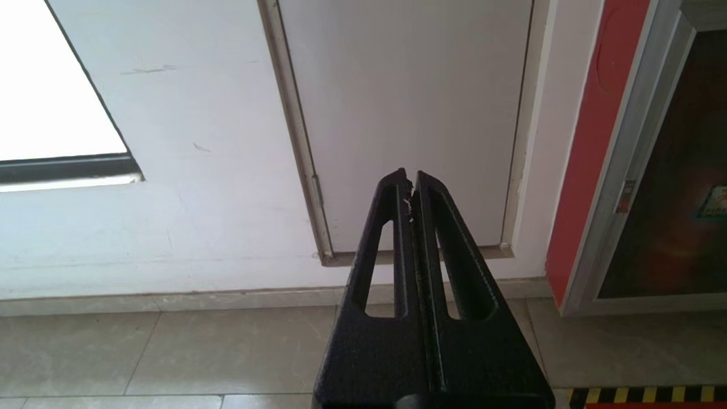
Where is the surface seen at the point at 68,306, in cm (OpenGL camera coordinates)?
(-96.2, -33.4, -144.5)

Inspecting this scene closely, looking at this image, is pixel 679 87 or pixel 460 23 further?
pixel 460 23

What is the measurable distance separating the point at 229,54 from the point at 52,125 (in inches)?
21.78

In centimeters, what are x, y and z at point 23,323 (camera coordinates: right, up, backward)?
(-111.8, -39.3, -145.9)

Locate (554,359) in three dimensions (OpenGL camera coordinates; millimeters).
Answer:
(512, -416, -1166)

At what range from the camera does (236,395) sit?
3.894 ft

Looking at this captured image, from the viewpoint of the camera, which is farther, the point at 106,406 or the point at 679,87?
the point at 106,406

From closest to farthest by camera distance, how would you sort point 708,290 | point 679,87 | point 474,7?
point 679,87 < point 474,7 < point 708,290

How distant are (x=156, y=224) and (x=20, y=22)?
542 mm

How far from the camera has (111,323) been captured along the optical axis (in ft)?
4.62

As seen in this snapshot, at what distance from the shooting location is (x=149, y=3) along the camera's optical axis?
0.83 meters

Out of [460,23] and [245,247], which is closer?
[460,23]

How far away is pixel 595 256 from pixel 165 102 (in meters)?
1.00

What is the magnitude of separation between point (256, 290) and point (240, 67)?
0.72 m

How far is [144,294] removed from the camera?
1408 millimetres

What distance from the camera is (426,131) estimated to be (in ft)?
3.34

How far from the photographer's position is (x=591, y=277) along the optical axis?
3.295ft

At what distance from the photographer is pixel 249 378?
1219 mm

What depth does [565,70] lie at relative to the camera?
34.44 inches

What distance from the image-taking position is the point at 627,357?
3.743 feet

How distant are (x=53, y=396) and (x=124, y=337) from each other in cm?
22.2

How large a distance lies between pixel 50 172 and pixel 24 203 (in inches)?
4.66

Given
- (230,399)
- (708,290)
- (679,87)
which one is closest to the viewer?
(679,87)
